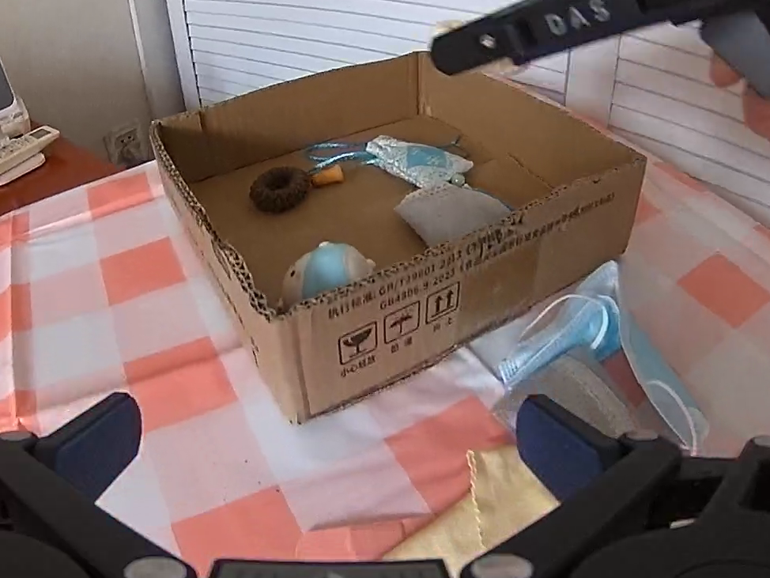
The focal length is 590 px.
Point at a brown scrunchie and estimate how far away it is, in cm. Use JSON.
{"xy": [276, 190], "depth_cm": 40.8}
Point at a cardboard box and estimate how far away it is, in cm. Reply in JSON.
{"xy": [412, 319], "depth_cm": 28.0}
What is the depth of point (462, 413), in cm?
28.7
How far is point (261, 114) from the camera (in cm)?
45.9
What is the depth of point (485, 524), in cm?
23.2
